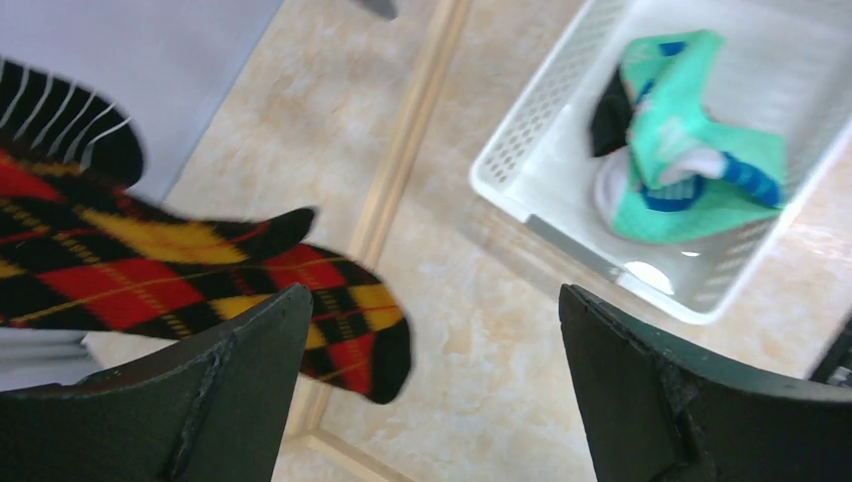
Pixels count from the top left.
With the gripper as reference, the white basket at (779,85) sits to the right.
The estimated depth of the white basket at (779,85) from the camera is 14.3 inches.
